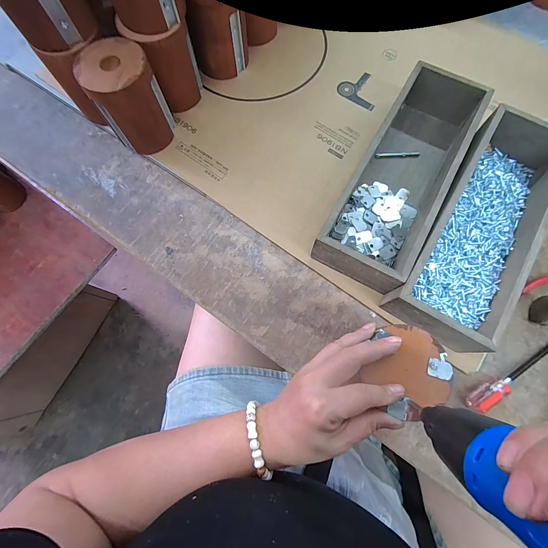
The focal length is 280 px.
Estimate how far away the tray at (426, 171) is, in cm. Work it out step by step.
Opposite edges: (456, 75), (350, 278)
Actual span: about 28.4 cm
Span in the image = sqrt((456 - 350)^2 + (278 - 75)^2) = 229 px
Depth = focal length * actual span / span in the image = 280 * 28.4 / 229 = 34.7 cm
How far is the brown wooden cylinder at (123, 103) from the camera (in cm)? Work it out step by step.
Opposite edges: (93, 42), (168, 146)
Actual span: about 16.6 cm
Span in the image = sqrt((168 - 93)^2 + (146 - 42)^2) = 128 px
Depth = focal length * actual span / span in the image = 280 * 16.6 / 128 = 36.3 cm
